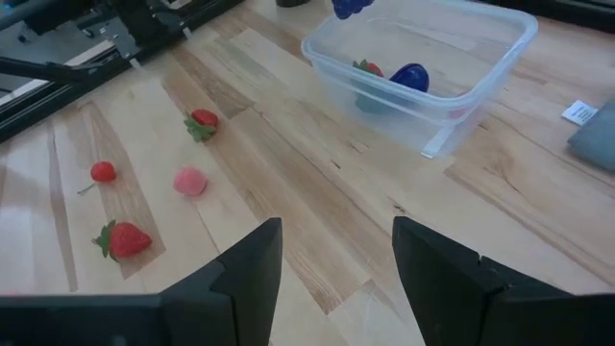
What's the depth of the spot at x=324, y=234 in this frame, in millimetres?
About 272 millimetres from the camera.
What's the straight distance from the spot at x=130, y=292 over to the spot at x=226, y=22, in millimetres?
Just about 478 millimetres.
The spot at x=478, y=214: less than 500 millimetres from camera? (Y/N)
Y
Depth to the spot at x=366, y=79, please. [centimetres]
The depth is 24.9 centimetres.
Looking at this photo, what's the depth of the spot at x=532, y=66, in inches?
About 12.8 inches from the camera.
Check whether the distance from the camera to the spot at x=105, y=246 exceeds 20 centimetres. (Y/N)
Y
